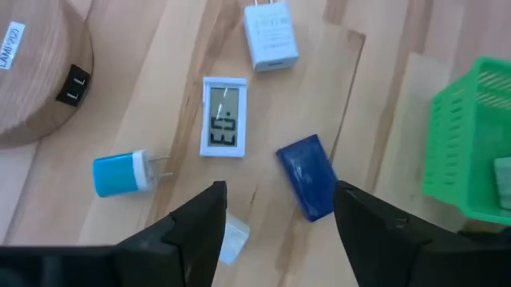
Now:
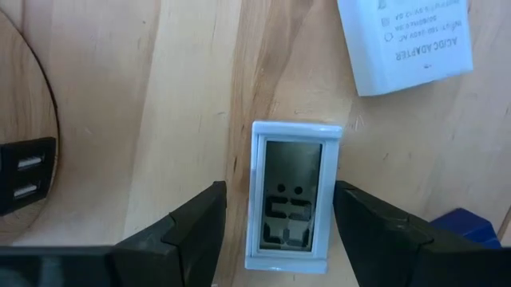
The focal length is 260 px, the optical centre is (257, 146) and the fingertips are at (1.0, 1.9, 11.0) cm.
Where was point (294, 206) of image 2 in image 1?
[226, 122]
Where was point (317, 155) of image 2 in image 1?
[236, 94]
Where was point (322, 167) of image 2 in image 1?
[239, 101]
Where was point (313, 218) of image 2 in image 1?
[236, 129]
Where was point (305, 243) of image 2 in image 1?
[233, 143]
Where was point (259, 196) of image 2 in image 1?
[207, 117]
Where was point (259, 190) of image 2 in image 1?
[207, 113]
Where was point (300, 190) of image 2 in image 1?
[229, 113]
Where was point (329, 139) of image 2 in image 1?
[241, 86]
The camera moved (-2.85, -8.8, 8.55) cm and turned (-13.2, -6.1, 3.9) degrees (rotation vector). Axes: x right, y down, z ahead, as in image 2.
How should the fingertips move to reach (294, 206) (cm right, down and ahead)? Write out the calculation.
In image 1: (226, 122)
Lens distortion: small
Without the rotation = (226, 122) rotated by (13.2, 6.1, -3.9) degrees = (249, 61)
Shift in y = 61 − 206 = -145 px
Pixels from centre = 61 − 146 = -85 px
Depth = (focal length × move down − pixels from centre × move ahead) / shift = (260 × (-8.8) − (-85) × 8.55) / (-145) = (-2288 − (-726.75)) / (-145) = -1561.25 / (-145) = 10.8 cm
Right of the camera = (x − centre x) × depth / focal length = (294 − 257) × 10.8 / 260 = 1.5 cm
Down from the camera = (y − centre y) × depth / focal length = (206 − 146) × 10.8 / 260 = 2.5 cm
Offset = (right, down, depth) − fingertips = (1.5, 2.5, 10.8) − (1.0, 1.9, 11.0) = (0.5, 0.6, -0.2) cm
Would the fingertips close on that exact spot? yes
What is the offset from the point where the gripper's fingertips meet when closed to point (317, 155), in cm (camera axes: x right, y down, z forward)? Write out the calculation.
In image 1: (236, 94)
Lens distortion: small
Without the rotation = (236, 94) rotated by (13.2, 6.1, -3.9) degrees = (257, 29)
Shift in y = 29 − 155 = -126 px
Pixels from centre = 29 − 146 = -117 px
Depth = (focal length × move down − pixels from centre × move ahead) / shift = (260 × (-8.8) − (-117) × 8.55) / (-126) = (-2288 − (-1000.35)) / (-126) = -1287.65 / (-126) = 10.2 cm
Right of the camera = (x − centre x) × depth / focal length = (317 − 257) × 10.2 / 260 = 2.4 cm
Down from the camera = (y − centre y) × depth / focal length = (155 − 146) × 10.2 / 260 = 0.4 cm
Offset = (right, down, depth) − fingertips = (2.4, 0.4, 10.2) − (1.0, 1.9, 11.0) = (1.4, -1.5, -0.8) cm
Would the fingertips close on that exact spot? maybe
